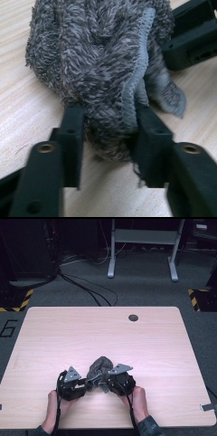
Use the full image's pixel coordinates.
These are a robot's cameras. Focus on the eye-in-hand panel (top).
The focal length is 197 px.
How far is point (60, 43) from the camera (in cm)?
9.8
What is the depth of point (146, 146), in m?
0.077
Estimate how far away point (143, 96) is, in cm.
9.5
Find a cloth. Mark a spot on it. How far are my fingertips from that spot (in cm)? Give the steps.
Where the fingertips would meet: at (106, 121), depth ≈ 11.4 cm
Cloth: at (101, 68), depth ≈ 9.0 cm
Ahead = object depth - fingertip depth = 9.0 - 11.4 = -2.4 cm
Right of the fingertips ≈ -0.4 cm
Down from the fingertips ≈ -2.6 cm
Distance = √(ahead² + right² + down²) = √((-2.4)² + (-0.4)² + (-2.6)²) = 3.6 cm
